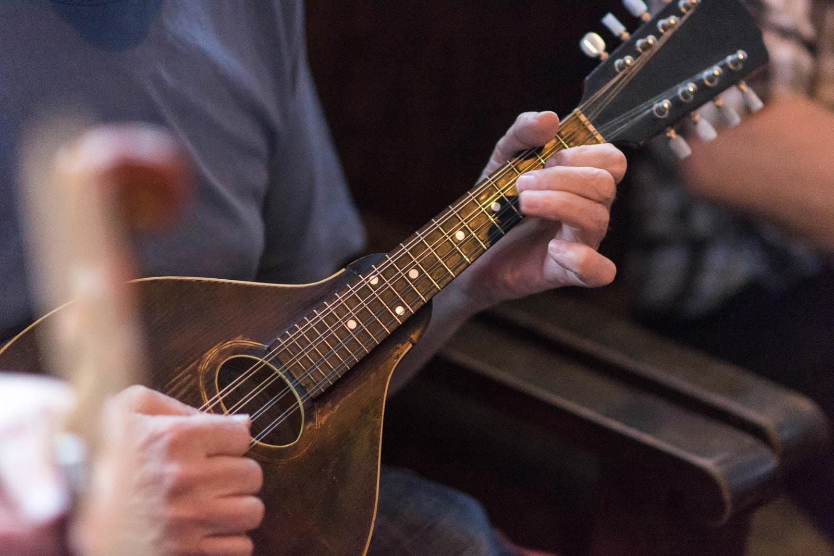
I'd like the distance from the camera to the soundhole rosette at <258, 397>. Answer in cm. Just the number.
59.9
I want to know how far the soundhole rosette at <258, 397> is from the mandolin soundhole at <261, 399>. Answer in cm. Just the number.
0.2
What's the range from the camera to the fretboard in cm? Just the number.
61.4
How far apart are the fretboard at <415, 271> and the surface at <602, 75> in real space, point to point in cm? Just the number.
15.3
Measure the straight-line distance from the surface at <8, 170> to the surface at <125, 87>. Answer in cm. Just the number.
8.2
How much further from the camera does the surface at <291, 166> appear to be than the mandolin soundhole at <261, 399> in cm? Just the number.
16.3
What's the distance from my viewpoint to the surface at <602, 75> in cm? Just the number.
62.6
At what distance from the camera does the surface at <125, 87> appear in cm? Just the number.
64.0
